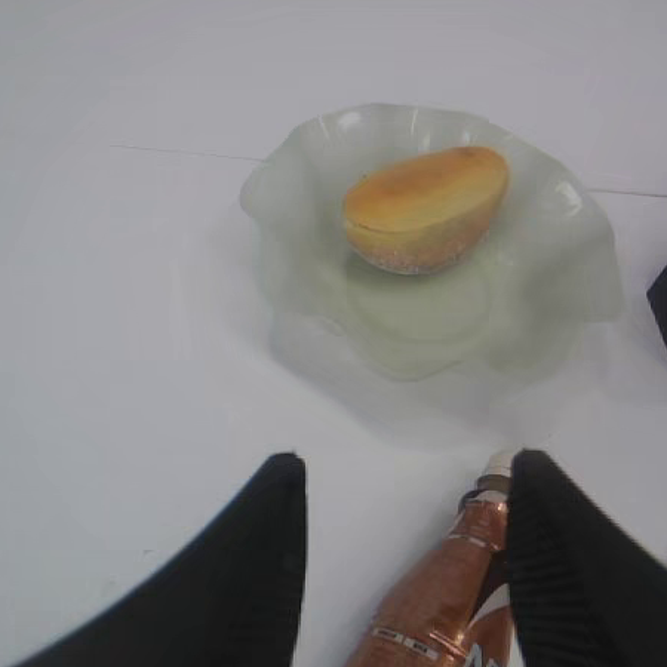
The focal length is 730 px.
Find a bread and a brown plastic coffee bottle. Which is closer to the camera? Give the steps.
Bread: pixel (418, 214), depth ≈ 40.5 cm
Brown plastic coffee bottle: pixel (439, 636), depth ≈ 26.8 cm
Depths: 26.8 < 40.5
Closer: brown plastic coffee bottle
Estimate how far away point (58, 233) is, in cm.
42.7
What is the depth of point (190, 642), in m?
0.069
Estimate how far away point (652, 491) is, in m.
0.390
